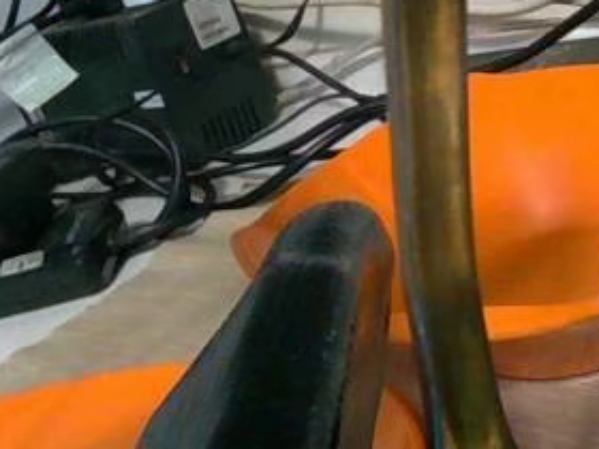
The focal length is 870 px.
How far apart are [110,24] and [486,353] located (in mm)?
542

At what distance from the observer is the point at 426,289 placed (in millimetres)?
85

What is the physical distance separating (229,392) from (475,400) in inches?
1.26

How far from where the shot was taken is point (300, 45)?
0.63m

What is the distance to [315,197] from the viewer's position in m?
0.34

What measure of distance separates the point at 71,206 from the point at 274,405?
460 mm

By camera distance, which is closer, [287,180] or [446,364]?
[446,364]

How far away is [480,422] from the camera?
8.8cm

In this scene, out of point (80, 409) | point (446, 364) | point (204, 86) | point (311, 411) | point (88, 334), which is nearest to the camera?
point (311, 411)

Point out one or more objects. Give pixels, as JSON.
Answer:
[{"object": "brass utensil handle", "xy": [420, 45]}]

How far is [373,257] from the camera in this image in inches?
3.42

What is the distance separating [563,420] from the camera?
248 millimetres

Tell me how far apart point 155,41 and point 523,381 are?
392 mm

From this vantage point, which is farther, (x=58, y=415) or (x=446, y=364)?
(x=58, y=415)

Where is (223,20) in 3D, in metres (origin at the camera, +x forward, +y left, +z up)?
(0.612, 0.052, 0.144)

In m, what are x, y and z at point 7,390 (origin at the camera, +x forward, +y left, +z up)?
(0.399, 0.124, -0.071)

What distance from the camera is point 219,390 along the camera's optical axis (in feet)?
0.22

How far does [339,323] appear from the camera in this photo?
73 millimetres
